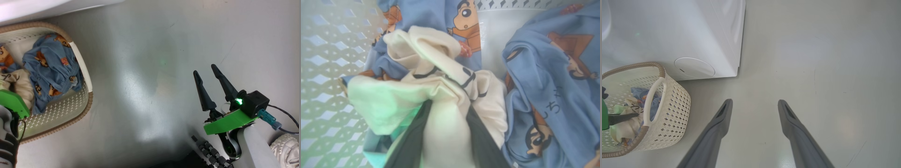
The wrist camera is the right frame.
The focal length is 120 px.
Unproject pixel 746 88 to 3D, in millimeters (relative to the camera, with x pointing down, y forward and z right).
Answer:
(15, 348, -12)

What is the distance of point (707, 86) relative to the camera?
15.05 inches

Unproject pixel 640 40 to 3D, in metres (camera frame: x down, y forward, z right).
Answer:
(-0.090, 0.223, -0.227)

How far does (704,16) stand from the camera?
186 mm

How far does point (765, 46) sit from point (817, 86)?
0.217m

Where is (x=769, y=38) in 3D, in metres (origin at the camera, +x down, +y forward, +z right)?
(-0.168, 0.421, 0.068)

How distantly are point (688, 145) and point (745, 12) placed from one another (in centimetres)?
56.0

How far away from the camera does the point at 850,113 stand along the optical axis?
0.872 ft

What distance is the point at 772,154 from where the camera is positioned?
26.1 cm

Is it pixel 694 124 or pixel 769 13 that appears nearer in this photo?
pixel 694 124

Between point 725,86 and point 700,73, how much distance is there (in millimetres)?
83

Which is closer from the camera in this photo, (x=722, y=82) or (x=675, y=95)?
(x=675, y=95)

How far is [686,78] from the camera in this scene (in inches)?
14.60

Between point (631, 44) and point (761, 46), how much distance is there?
1.142 feet

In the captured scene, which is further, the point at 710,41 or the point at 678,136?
the point at 678,136

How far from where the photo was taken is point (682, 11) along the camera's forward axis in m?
0.173

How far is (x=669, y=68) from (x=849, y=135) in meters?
0.483

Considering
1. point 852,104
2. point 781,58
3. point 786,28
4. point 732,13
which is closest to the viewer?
point 852,104

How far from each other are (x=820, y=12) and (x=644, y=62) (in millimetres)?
604

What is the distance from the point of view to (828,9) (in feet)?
1.403

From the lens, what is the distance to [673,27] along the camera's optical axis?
0.199m

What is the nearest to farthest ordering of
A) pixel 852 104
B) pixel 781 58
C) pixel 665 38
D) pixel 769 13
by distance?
pixel 665 38 → pixel 852 104 → pixel 781 58 → pixel 769 13

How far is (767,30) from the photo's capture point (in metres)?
0.440
